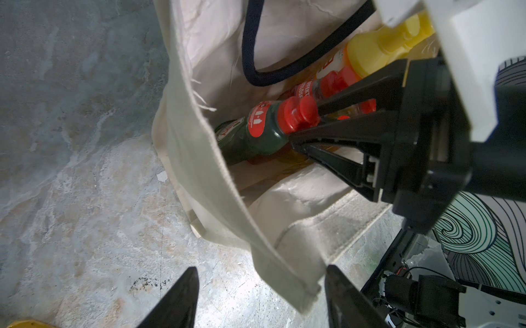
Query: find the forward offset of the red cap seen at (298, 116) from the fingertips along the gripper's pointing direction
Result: 9.6 cm.
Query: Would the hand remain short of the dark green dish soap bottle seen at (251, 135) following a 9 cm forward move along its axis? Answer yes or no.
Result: Yes.
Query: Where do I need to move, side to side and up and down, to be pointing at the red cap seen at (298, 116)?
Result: 3.3 cm to the right; 5.3 cm up.
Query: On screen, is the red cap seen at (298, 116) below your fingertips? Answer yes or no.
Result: No.
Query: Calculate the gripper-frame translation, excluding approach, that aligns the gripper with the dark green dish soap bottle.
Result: 0.9 cm to the left; 2.9 cm up.
